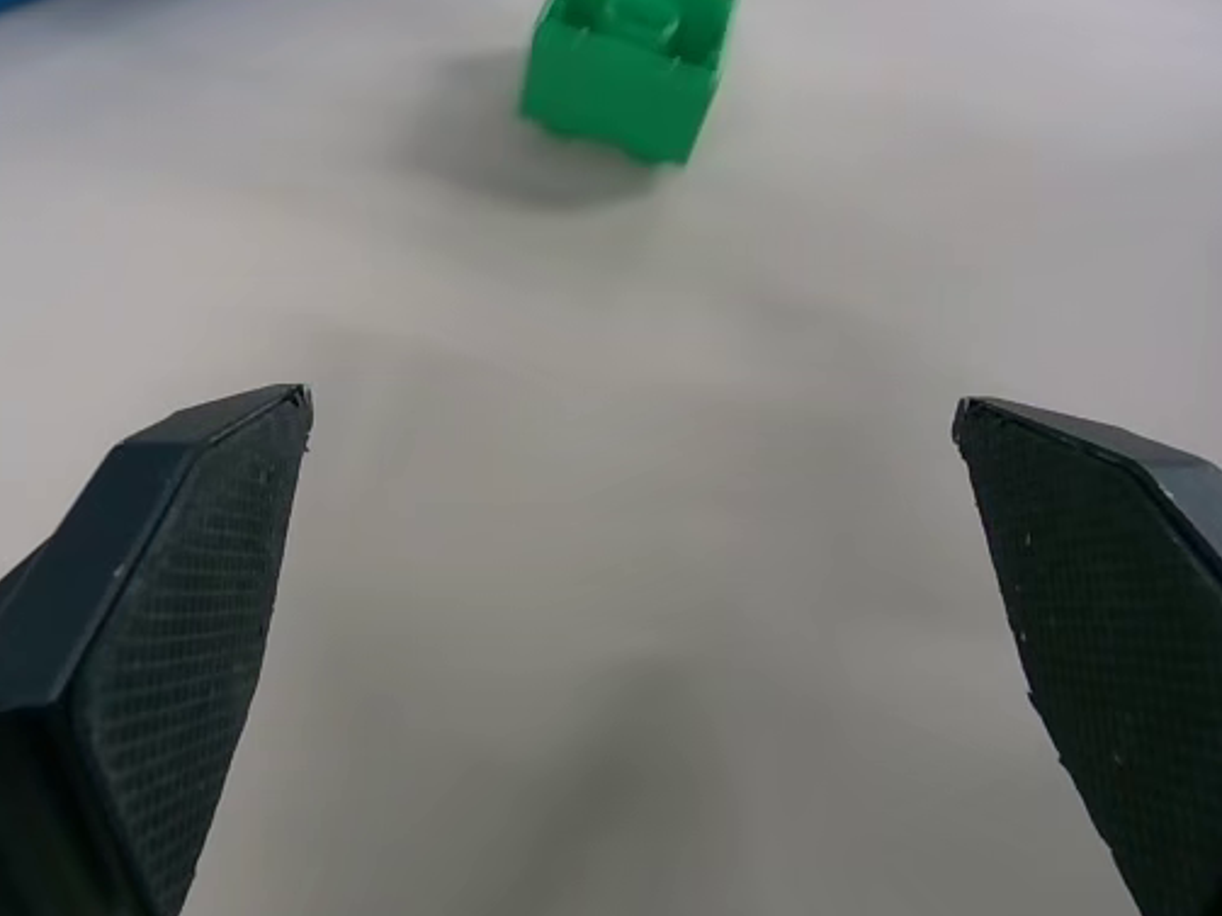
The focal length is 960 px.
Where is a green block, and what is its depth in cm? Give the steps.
Position in the image: (632, 27)
Edge pixels: (538, 24), (718, 83)
Size in pixels = sqrt((718 - 538)**2 + (83 - 24)**2) = 189 px
Physical size ~ 3.2 cm
Depth = focal length * physical size / size in pixels = 960 * 3.2 / 189 = 16.3 cm
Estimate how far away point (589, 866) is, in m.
0.096
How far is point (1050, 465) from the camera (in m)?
0.084
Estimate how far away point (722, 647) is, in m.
0.111
